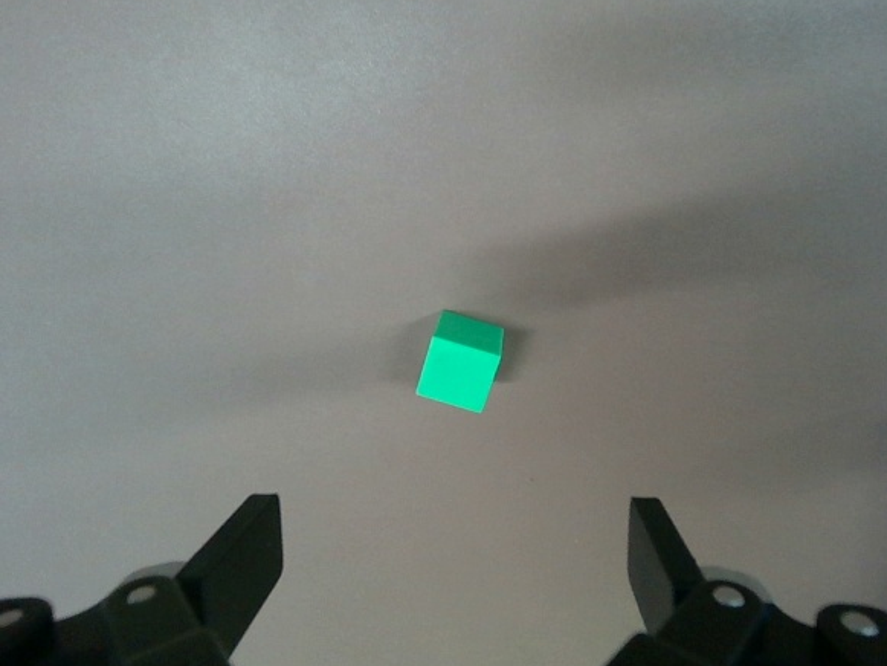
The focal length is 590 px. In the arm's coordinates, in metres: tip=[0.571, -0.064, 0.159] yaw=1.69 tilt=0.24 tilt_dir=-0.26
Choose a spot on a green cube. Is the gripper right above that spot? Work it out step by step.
Green cube: at (463, 358)
Where the gripper would land: (494, 361)
Offset right in the image ≈ -0.015 m
Offset up in the image ≈ 0.002 m
Image right, in the arm's axes = (cos(yaw), sin(yaw)) = (cos(1.69), sin(1.69)) = (-0.119, 0.993)
Image up, in the arm's axes = (-sin(yaw), cos(yaw)) = (-0.993, -0.119)
Move = offset right × image right + offset up × image up = -0.015 × (-0.119, 0.993) + 0.002 × (-0.993, -0.119) = (0.000, -0.015) m
Target = tip + move = (0.571, -0.064) + (0.000, -0.015) = (0.571, -0.079) m
Distance to move = √(0.000² + (-0.015)²) = 0.015 m
Lined up (within 0.02 m)? 0.015 < 0.02, so yes
